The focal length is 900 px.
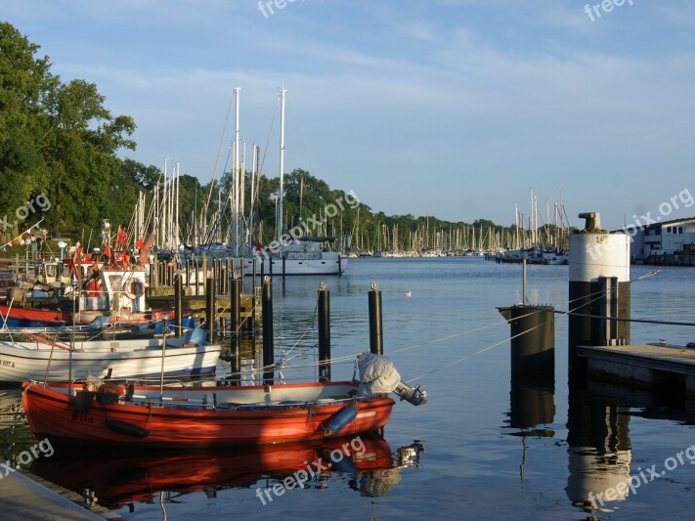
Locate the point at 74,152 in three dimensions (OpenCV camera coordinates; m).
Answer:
(-22.32, -8.80, 73.74)

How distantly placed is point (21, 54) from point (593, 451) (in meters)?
61.5

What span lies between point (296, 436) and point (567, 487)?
18.1ft

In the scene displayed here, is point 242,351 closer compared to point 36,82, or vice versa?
point 242,351

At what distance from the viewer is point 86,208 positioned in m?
77.4

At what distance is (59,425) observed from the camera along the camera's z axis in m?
17.9

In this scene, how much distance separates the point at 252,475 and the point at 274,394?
3.26 m

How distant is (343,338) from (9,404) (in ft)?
60.6

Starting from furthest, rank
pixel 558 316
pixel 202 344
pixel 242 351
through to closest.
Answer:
pixel 558 316 > pixel 242 351 > pixel 202 344

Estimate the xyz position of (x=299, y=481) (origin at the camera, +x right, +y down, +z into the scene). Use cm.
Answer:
(-86, 398, 1629)

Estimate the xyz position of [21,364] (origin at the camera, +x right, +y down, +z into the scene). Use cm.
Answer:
(-887, 282, 2447)

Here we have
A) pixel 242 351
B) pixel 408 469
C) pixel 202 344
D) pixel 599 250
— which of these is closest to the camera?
pixel 408 469

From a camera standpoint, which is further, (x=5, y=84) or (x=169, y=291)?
(x=5, y=84)

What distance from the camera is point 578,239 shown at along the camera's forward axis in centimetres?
2266

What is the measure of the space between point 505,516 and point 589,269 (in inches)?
384

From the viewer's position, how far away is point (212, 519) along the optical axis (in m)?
14.0

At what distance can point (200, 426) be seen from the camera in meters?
17.9

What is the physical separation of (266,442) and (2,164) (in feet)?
164

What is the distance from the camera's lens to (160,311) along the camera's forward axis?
3490 centimetres

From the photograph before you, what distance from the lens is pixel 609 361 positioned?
22362mm

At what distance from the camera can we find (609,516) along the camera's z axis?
14.2 m

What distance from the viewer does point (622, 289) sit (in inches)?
880

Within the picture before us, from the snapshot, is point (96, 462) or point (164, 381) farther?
point (164, 381)
